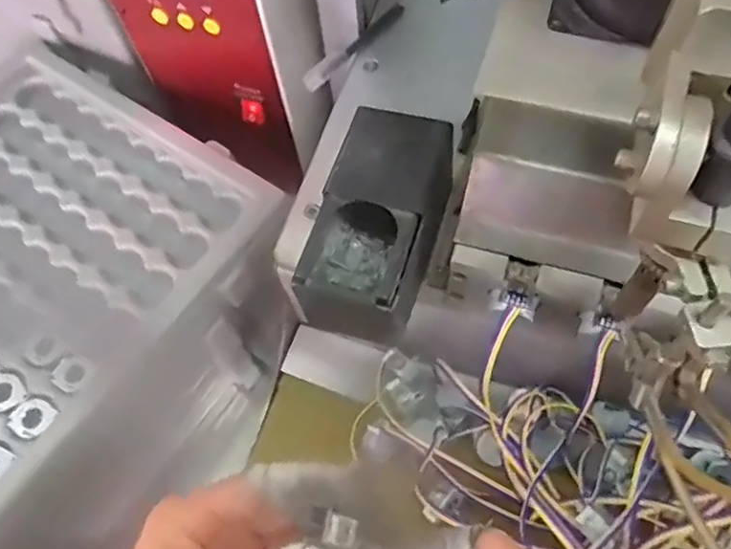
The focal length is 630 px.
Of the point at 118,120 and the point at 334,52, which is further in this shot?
the point at 118,120

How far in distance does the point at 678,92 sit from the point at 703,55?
0.050ft

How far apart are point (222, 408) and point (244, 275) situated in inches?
6.18

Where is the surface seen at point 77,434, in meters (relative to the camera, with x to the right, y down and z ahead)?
(-0.176, 0.098, 0.383)

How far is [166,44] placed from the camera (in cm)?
44.8

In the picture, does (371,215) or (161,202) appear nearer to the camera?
(371,215)

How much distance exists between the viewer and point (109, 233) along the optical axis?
1.468 feet

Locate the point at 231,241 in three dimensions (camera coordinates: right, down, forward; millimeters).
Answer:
(-91, -22, 424)

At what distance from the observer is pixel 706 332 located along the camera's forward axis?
0.659ft

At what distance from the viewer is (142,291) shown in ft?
1.397

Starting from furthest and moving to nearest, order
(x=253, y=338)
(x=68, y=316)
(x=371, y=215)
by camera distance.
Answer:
(x=253, y=338)
(x=68, y=316)
(x=371, y=215)

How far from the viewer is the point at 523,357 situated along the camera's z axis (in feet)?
1.446

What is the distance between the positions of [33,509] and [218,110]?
1.055 feet

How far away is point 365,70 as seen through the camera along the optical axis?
1.475 feet

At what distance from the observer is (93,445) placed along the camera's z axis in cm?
39.4

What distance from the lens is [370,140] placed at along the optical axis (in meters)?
0.332

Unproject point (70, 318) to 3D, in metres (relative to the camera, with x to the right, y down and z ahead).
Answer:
(-0.197, 0.030, 0.418)

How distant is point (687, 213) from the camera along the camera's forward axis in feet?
0.639

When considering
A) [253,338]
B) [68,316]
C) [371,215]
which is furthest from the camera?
[253,338]

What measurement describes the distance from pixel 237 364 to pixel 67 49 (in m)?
0.303

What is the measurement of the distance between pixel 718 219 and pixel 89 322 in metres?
0.369

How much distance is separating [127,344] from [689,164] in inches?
13.30

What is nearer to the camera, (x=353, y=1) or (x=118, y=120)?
(x=353, y=1)
